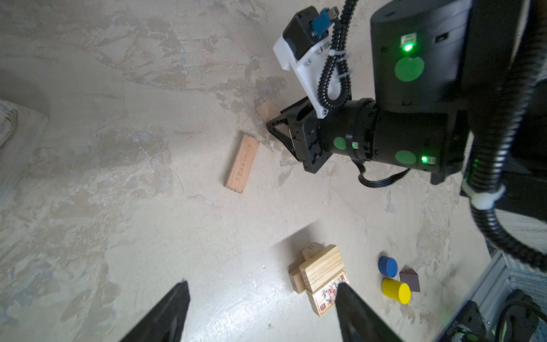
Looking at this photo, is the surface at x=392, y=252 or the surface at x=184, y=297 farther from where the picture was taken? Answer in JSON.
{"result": "surface at x=392, y=252"}
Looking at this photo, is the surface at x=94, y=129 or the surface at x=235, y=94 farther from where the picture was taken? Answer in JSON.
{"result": "surface at x=235, y=94"}
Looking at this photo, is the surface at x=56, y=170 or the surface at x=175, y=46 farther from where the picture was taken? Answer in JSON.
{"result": "surface at x=175, y=46"}
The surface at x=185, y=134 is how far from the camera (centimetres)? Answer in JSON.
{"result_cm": 25.5}
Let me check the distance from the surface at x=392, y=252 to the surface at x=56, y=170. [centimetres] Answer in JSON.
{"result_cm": 51.5}
